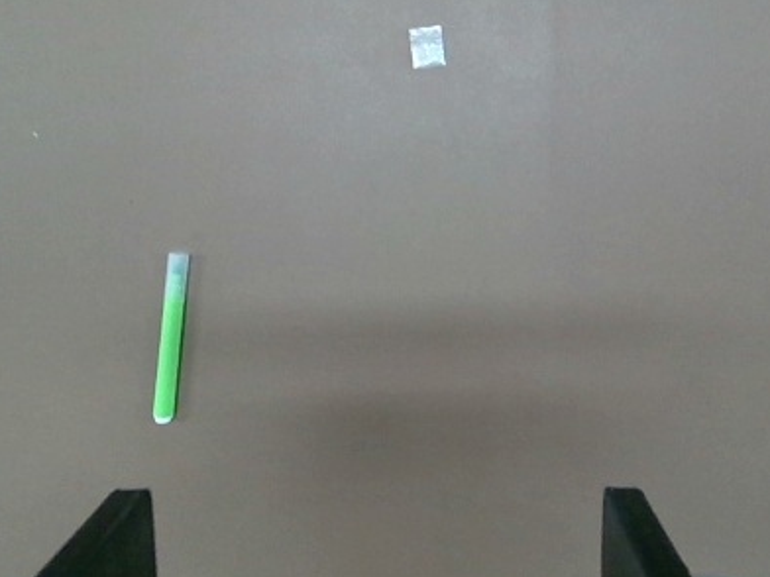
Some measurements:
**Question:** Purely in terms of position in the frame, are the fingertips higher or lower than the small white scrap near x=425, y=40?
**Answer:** lower

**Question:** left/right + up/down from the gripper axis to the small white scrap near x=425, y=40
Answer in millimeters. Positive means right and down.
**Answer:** (7, -157)

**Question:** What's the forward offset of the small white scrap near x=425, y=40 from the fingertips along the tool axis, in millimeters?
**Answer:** 417

